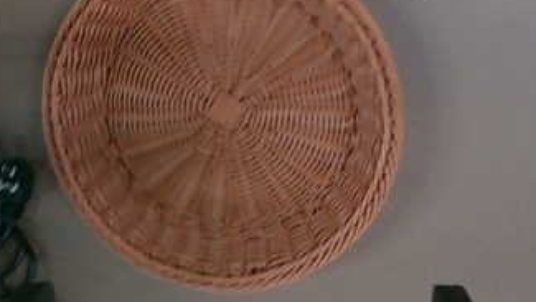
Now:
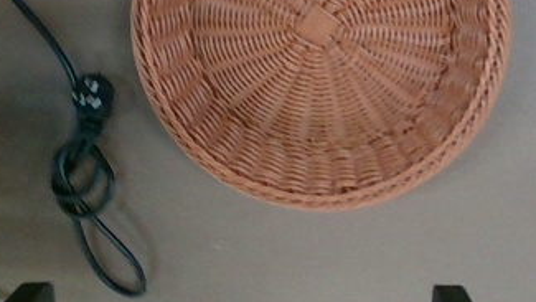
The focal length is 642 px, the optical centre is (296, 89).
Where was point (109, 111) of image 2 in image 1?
[29, 194]
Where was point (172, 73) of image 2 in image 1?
[85, 159]
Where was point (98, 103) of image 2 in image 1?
[15, 188]
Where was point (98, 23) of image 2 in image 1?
[16, 110]
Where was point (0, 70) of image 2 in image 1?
out of view
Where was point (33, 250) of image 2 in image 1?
out of view
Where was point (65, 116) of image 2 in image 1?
out of view
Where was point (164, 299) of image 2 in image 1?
out of view
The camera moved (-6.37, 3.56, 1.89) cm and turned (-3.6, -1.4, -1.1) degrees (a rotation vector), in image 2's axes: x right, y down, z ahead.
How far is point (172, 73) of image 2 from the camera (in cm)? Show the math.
Match in image 1: (85, 159)
Lens distortion: small
With the camera's turn undone = (85, 159) rotated by (3.6, 1.4, 1.1) degrees = (102, 114)
Shift in x = 102 - 172 = -70 px
Pixels from centre = 102 - 296 = -194 px
Depth = (focal length * move right - pixels from centre * move ahead) / shift = (642 * (-6.37) - (-194) * 1.89) / (-70) = (-4089.54 - (-366.66)) / (-70) = -3722.88 / (-70) = 53.2 cm
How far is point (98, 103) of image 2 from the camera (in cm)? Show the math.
Match in image 1: (15, 188)
Lens distortion: small
With the camera's turn undone = (15, 188) rotated by (3.6, 1.4, 1.1) degrees = (34, 141)
Shift in x = 34 - 98 = -64 px
Pixels from centre = 34 - 296 = -262 px
Depth = (focal length * move right - pixels from centre * move ahead) / shift = (642 * (-6.37) - (-262) * 1.89) / (-64) = (-4089.54 - (-495.18)) / (-64) = -3594.36 / (-64) = 56.2 cm
